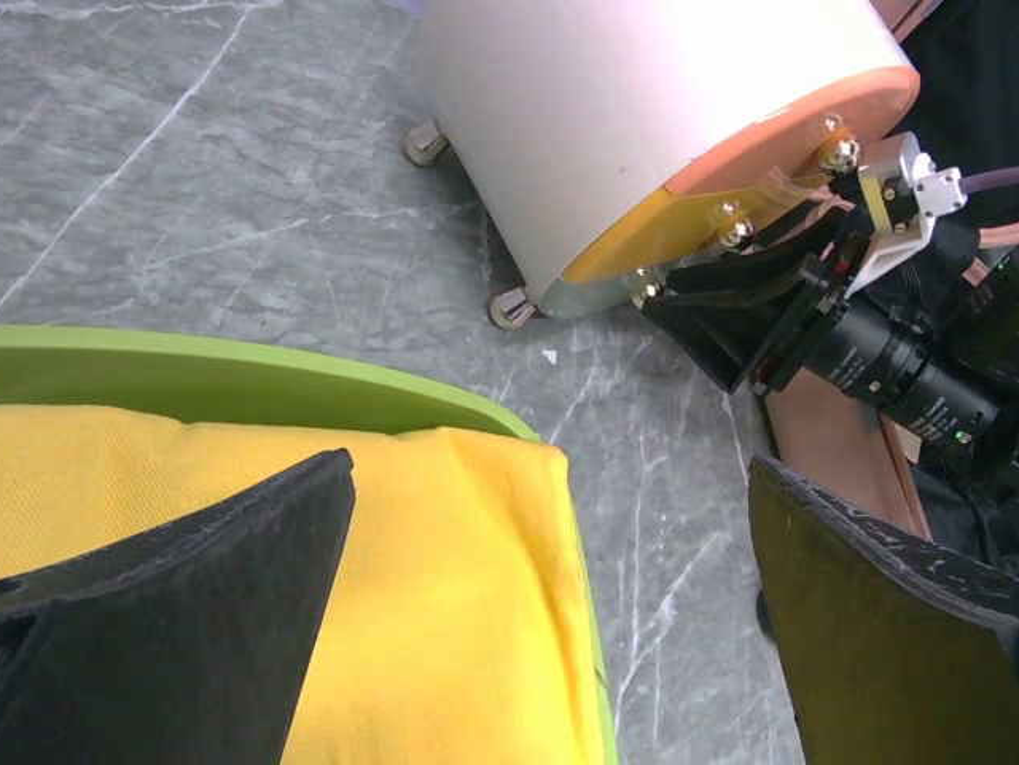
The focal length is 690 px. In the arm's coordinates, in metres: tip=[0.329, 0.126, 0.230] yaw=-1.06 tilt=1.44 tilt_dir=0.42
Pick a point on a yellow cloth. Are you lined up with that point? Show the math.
Yellow cloth: at (451, 668)
Spot straight below the gripper: (279, 626)
Gap right in the image ≈ 0.047 m
Gap up in the image ≈ -0.022 m
Image right, in the arm's axes = (cos(yaw), sin(yaw)) = (cos(-1.06), sin(-1.06)) = (0.489, -0.872)
Image up, in the arm's axes = (-sin(yaw), cos(yaw)) = (0.872, 0.489)
Move = gap right × image right + gap up × image up = 0.047 × (0.489, -0.872) + (-0.022) × (0.872, 0.489) = (0.004, -0.052) m
New position = tip + move = (0.329, 0.126) + (0.004, -0.052) = (0.333, 0.074) m
Distance to move = √(0.004² + (-0.052)²) = 0.052 m
Lined up (within 0.02 m)? 0.052 ≥ 0.02, so no
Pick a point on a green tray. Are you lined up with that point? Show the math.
Green tray: at (190, 378)
Spot straight below the gripper: (279, 626)
Gap right in the image ≈ -0.067 m
Gap up in the image ≈ 0.066 m
Image right, in the arm's axes = (cos(yaw), sin(yaw)) = (cos(-1.06), sin(-1.06)) = (0.489, -0.872)
Image up, in the arm's axes = (-sin(yaw), cos(yaw)) = (0.872, 0.489)
Move = gap right × image right + gap up × image up = -0.067 × (0.489, -0.872) + 0.066 × (0.872, 0.489) = (0.025, 0.091) m
New position = tip + move = (0.329, 0.126) + (0.025, 0.091) = (0.354, 0.217) m
Distance to move = √(0.025² + 0.091²) = 0.094 m
Lined up (within 0.02 m)? 0.094 ≥ 0.02, so no
